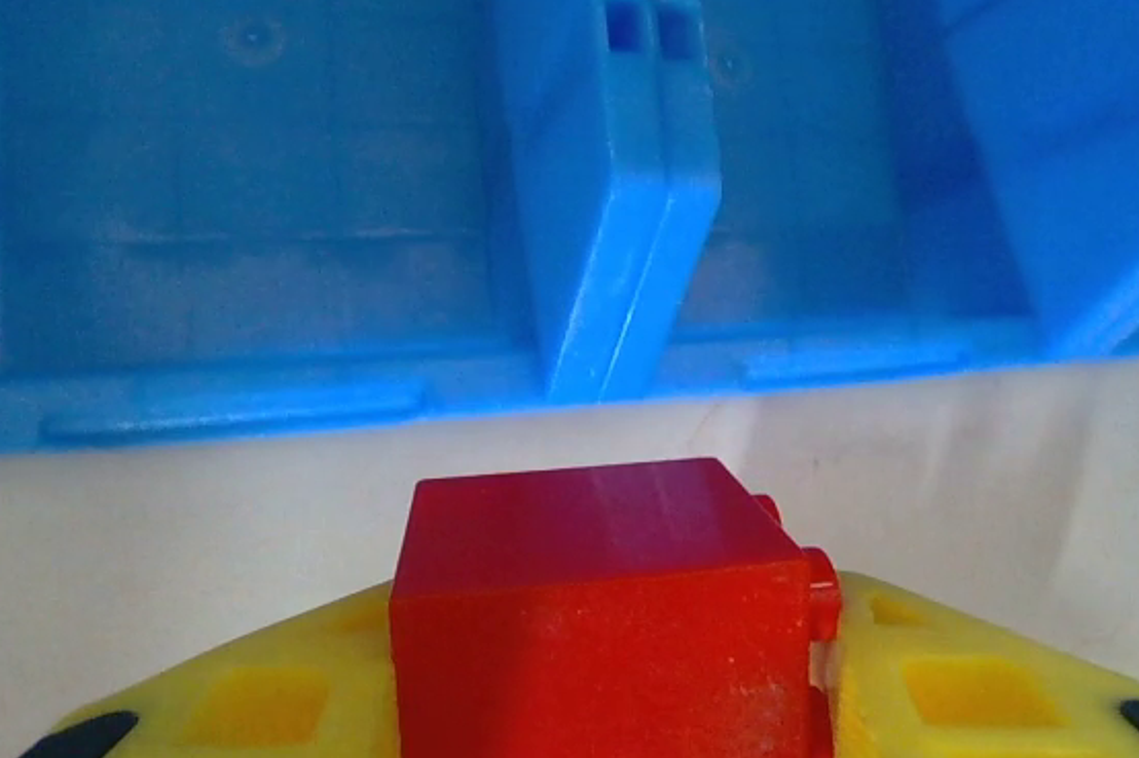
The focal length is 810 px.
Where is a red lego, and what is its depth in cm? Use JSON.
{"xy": [603, 625], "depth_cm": 7.4}
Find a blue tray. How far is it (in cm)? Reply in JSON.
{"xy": [356, 126], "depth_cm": 23.4}
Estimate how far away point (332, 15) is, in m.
0.236
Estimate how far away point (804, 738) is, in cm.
7.7
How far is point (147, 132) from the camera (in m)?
0.217
